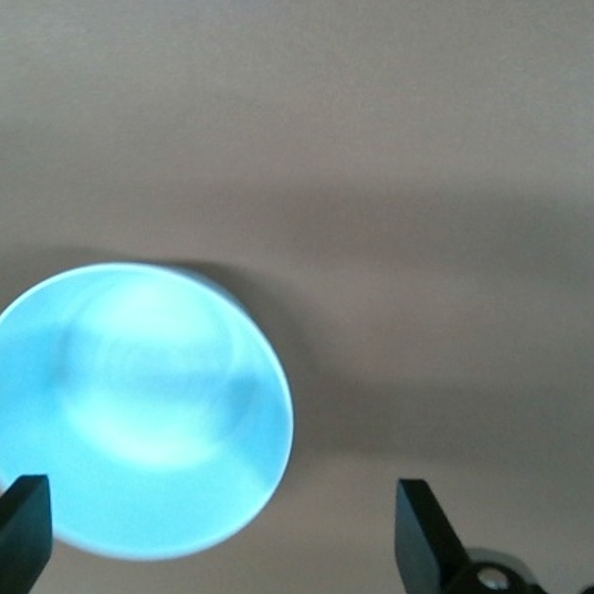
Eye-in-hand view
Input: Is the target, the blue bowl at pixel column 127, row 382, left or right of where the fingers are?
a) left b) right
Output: a
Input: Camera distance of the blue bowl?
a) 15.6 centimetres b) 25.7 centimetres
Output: b
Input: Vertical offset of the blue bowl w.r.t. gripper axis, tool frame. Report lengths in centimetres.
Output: Up: 0.3 centimetres.
